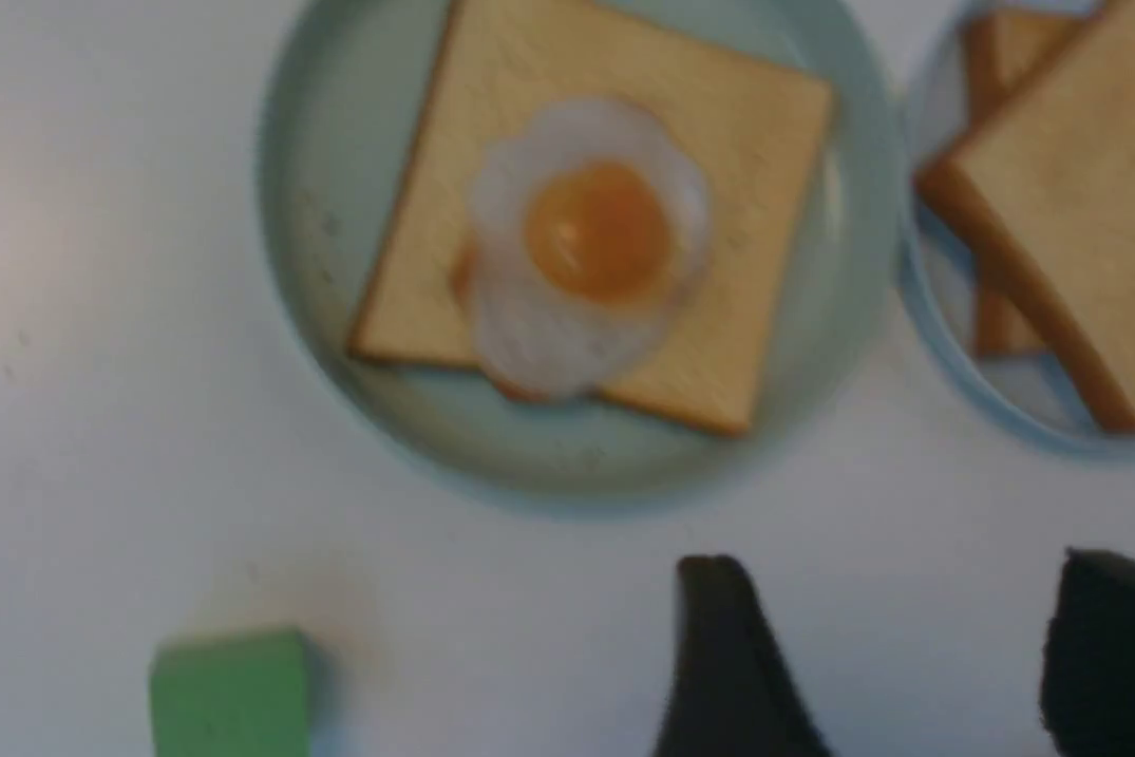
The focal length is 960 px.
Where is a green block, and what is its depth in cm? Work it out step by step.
Location: (228, 682)
Edge pixels: (150, 701), (306, 694)
Apparent size = √((306 - 150)² + (701 - 694)²) = 156 px
Actual size ≈ 3.4 cm
Distance = focal length · actual size / apparent size = 960 · 3.4 / 156 = 20.9 cm
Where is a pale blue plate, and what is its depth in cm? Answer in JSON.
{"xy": [589, 450], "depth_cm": 27.3}
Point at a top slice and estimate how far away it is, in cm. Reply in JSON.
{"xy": [533, 54], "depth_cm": 24.6}
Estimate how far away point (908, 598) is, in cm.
31.7
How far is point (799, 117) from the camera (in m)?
0.266
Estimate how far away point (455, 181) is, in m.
0.241
